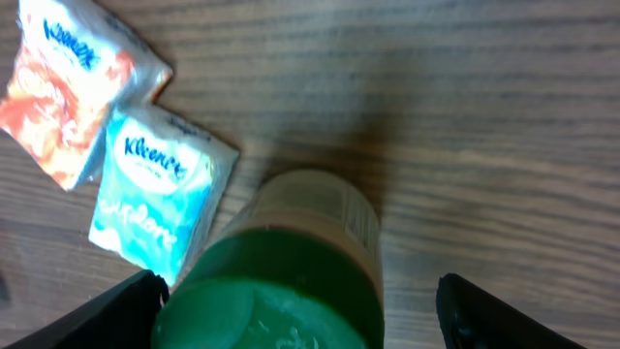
How far would my fingertips travel in a straight line to get to the green lid at (x=291, y=281) in inches? No need to be exact.
1 inch
